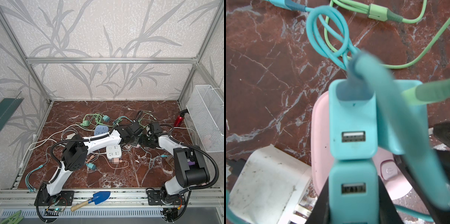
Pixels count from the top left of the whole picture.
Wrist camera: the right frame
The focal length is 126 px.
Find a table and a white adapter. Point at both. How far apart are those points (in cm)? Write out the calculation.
Table: at (255, 67), depth ≈ 14.5 cm
White adapter: at (265, 182), depth ≈ 11.1 cm
Difference in the image plane ≈ 11.2 cm
Depth difference = 14.5 - 11.1 = 3.4 cm
Straight-line distance = sqrt(difference in the image plane^2 + depth difference^2) = sqrt(11.2^2 + 3.4^2) = 11.7 cm
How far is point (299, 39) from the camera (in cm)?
14.9
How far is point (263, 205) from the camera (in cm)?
11.0
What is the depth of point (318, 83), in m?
0.148
